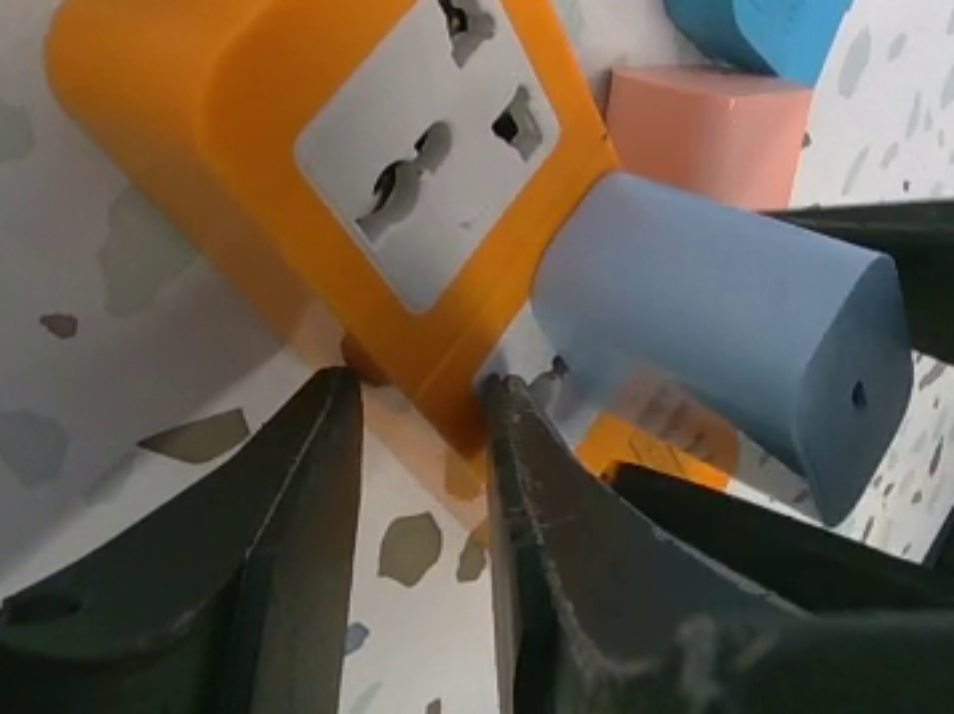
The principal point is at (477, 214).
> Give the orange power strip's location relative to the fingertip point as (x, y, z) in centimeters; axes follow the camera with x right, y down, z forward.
-2.1, -3.8, -4.7
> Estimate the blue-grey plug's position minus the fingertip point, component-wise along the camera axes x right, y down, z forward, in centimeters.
4.0, -1.0, -1.8
